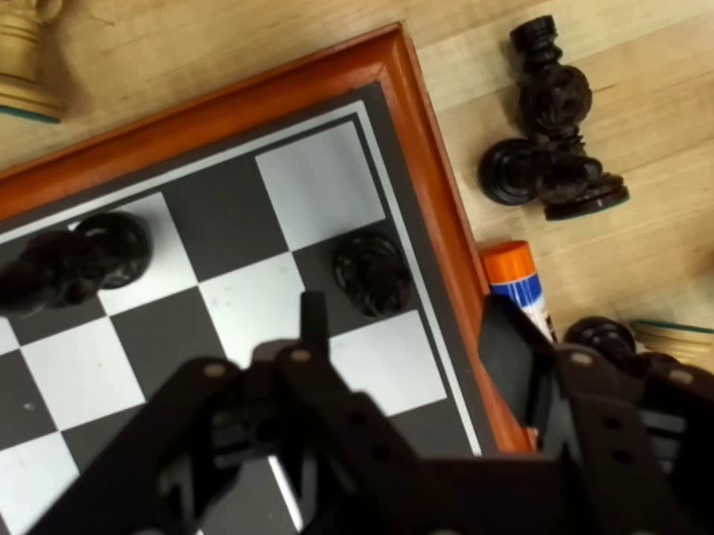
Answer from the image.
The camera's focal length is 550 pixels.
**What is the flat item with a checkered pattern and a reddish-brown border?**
It is a chessboard with a wooden frame.

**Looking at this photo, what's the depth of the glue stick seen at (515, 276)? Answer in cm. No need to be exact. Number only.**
23

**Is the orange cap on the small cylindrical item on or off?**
The orange cap is on.

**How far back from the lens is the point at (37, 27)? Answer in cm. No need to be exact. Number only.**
20

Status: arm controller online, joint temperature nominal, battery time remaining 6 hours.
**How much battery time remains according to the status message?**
6 hours

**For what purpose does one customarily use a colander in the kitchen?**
A colander is used to drain water from foods such as cooked pasta or washed vegetables.

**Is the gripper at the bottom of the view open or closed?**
It is open.

